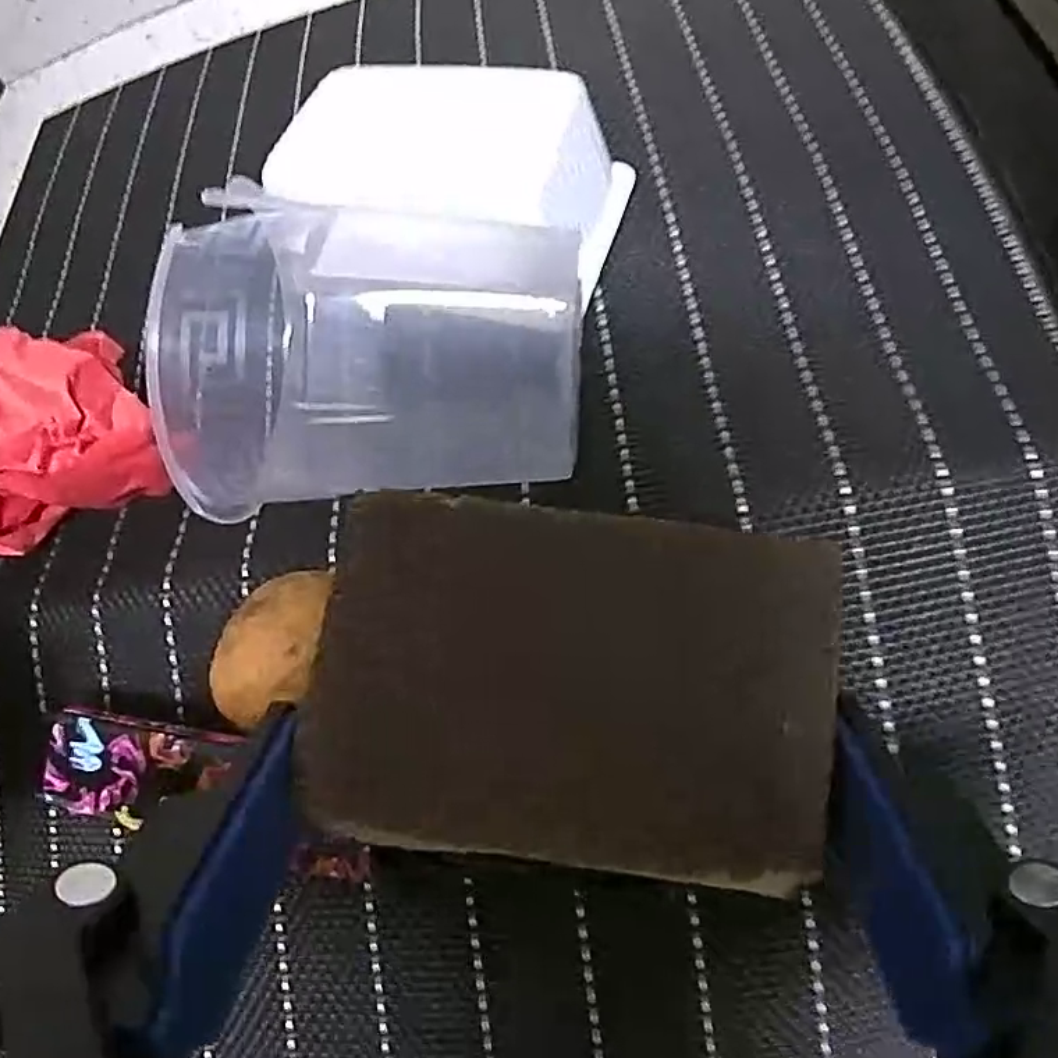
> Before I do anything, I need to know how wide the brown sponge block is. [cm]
Approximately 4.7 centimeters
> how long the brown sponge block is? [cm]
Approximately 6.9 centimeters
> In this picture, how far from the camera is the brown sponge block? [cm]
Approximately 10.8 centimeters
